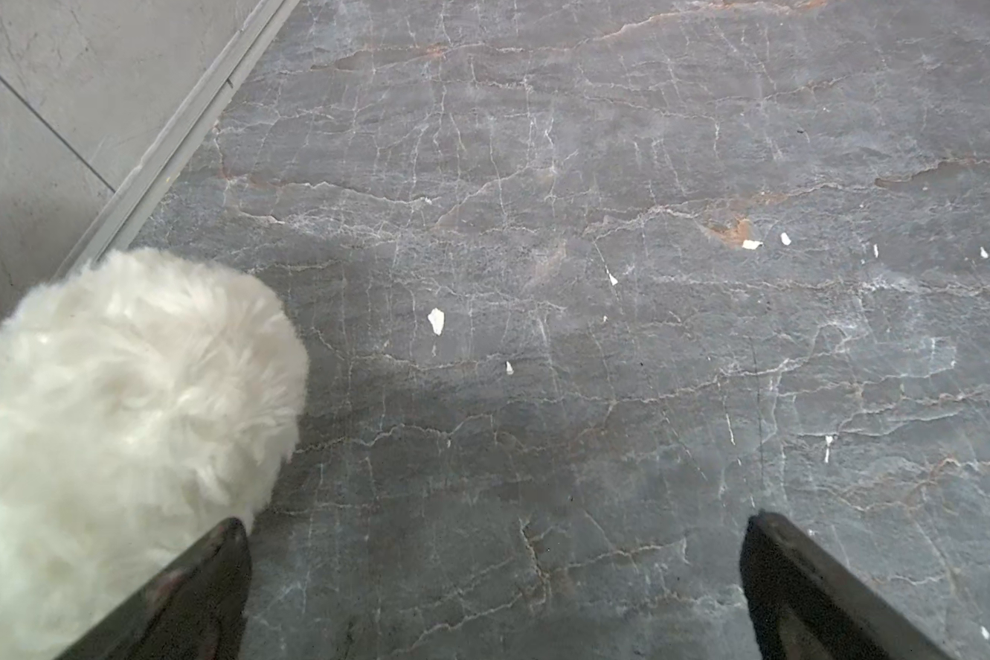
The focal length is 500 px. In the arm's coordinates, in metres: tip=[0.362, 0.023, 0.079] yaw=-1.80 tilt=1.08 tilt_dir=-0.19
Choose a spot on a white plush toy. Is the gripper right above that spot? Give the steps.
White plush toy: pixel (97, 426)
Where the gripper would land: (515, 591)
Offset right in the picture ≈ -0.078 m
Offset up in the picture ≈ 0.021 m
Picture right, in the arm's axes = (cos(yaw), sin(yaw)) = (cos(-1.80), sin(-1.80)) = (-0.227, -0.974)
Picture up, in the arm's axes = (-sin(yaw), cos(yaw)) = (0.974, -0.227)
Move = offset right × picture right + offset up × picture up = -0.078 × (-0.227, -0.974) + 0.021 × (0.974, -0.227) = (0.038, 0.071) m
New position = tip + move = (0.362, 0.023) + (0.038, 0.071) = (0.400, 0.094) m
Length of the move = √(0.038² + 0.071²) = 0.081 m
Lined up (within 0.02 m)? 0.081 ≥ 0.02, so no
